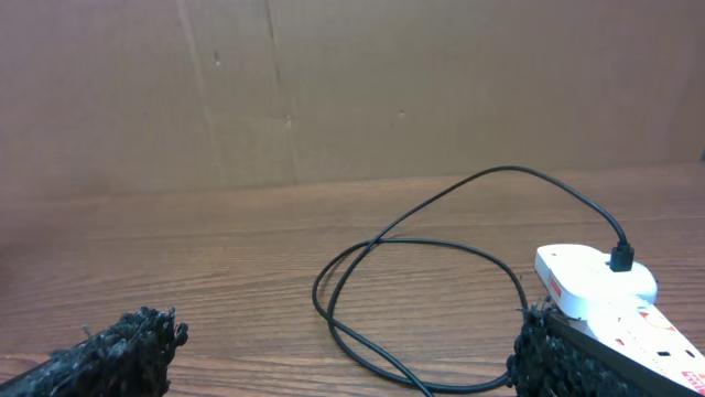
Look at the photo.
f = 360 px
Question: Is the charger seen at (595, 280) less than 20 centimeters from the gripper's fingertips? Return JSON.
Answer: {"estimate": false}

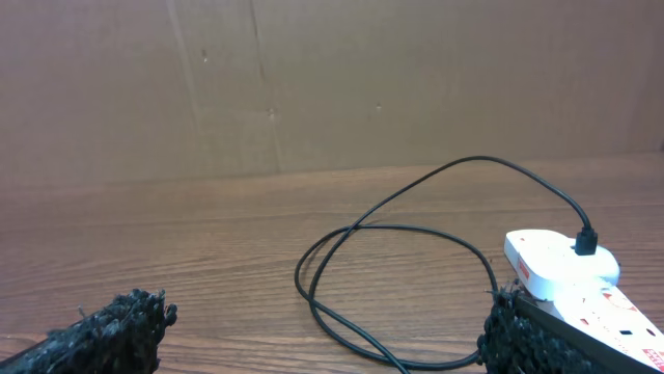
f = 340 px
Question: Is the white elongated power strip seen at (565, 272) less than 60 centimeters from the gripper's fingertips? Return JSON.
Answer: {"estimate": true}

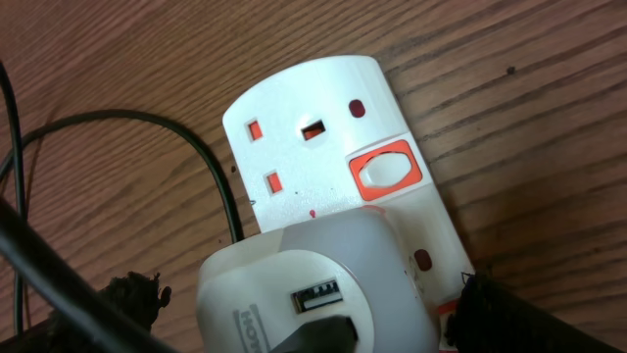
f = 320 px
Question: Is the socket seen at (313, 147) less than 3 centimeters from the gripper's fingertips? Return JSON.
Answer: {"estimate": false}

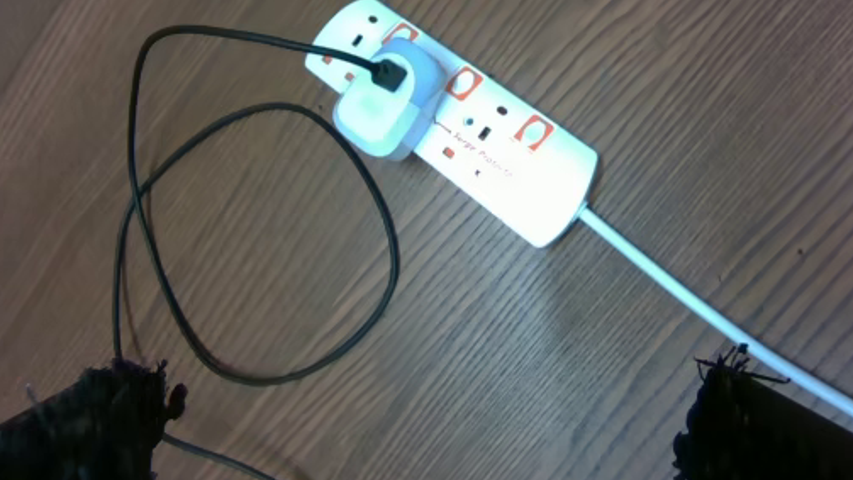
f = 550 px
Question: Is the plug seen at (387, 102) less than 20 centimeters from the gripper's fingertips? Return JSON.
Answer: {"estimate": false}

